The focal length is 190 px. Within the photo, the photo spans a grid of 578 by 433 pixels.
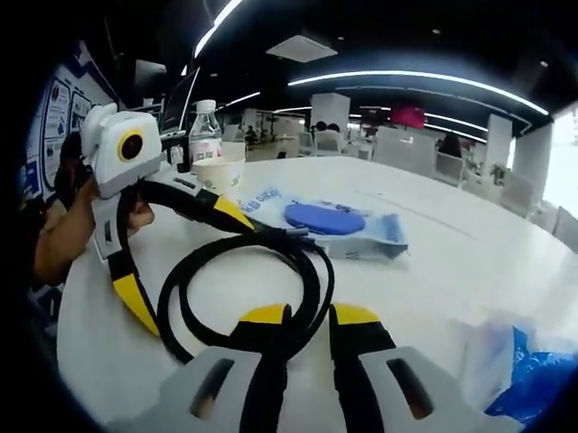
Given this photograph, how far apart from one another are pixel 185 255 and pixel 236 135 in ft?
8.69

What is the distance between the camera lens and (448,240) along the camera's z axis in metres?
0.25

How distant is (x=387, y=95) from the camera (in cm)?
386.5

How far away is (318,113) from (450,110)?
3581mm

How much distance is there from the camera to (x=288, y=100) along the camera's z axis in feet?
14.72

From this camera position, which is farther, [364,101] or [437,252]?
[364,101]

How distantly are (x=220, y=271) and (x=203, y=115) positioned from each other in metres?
0.24

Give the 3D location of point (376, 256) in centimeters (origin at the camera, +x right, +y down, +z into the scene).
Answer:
(7.5, 4.1, 20.0)

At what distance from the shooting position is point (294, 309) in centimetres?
13.7

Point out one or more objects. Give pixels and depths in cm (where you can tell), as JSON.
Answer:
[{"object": "paper cup", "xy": [221, 171], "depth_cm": 21.2}, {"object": "cable", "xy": [244, 271]}, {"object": "water bottle", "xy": [206, 126]}, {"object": "blue-and-clear plastic bag", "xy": [524, 370]}]

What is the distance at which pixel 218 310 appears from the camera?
12.6cm

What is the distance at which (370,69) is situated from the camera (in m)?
3.00

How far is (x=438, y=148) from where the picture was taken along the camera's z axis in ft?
6.41

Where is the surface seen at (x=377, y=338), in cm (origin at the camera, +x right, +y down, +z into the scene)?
(3.1, 5.2, 6.8)

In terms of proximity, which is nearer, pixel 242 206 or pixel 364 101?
pixel 242 206

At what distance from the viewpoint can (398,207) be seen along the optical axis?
14.27 inches

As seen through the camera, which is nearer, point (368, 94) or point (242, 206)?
point (242, 206)

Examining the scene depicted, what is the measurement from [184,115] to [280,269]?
63.8 centimetres
